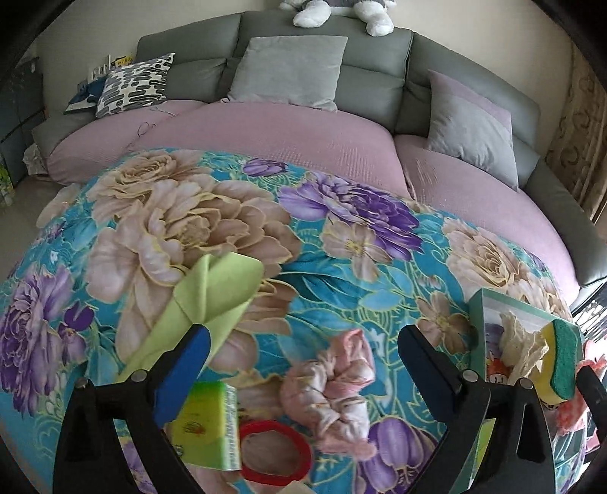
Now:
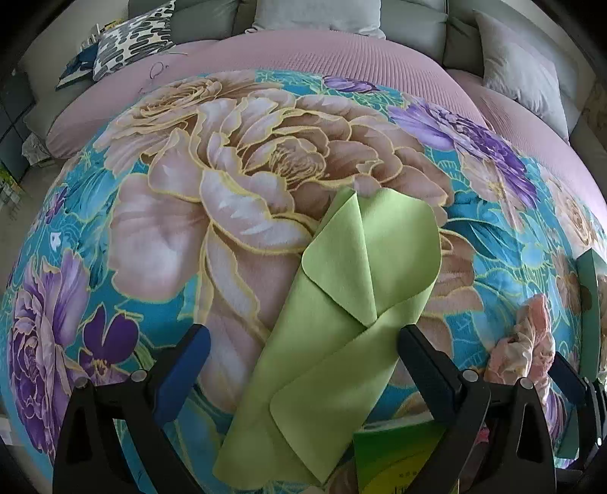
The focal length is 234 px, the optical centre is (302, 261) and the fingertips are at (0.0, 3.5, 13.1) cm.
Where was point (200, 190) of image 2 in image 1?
[139, 246]
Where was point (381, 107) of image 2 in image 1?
[275, 188]
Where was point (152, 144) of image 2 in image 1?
[121, 209]
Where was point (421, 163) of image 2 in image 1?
[281, 233]
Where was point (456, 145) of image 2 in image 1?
[329, 214]
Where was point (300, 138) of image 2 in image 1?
[203, 217]
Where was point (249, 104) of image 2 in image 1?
[183, 187]
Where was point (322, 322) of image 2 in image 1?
[177, 323]
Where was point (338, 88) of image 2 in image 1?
[250, 173]
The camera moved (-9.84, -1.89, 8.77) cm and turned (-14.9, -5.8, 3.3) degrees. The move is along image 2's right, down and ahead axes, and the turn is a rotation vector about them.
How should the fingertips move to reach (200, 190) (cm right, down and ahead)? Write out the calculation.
Same point in image 1: (139, 246)
Lens distortion: too large to triangulate
Estimated depth ≈ 13.8 cm
Right of the camera ≈ -6.7 cm
Down from the camera ≈ -4.7 cm
Offset = (right, down, depth) − fingertips = (-6.7, -4.7, 13.8) − (0.0, 3.5, 13.1) = (-6.7, -8.2, 0.7) cm
Between the fingers? no
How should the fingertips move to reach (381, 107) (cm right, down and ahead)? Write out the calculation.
Same point in image 1: (275, 188)
Lens distortion: too large to triangulate
Estimated depth ≈ 19.5 cm
Right of the camera ≈ 8.3 cm
Down from the camera ≈ -16.1 cm
Offset = (right, down, depth) − fingertips = (8.3, -16.1, 19.5) − (0.0, 3.5, 13.1) = (8.3, -19.6, 6.4) cm
Between the fingers? no
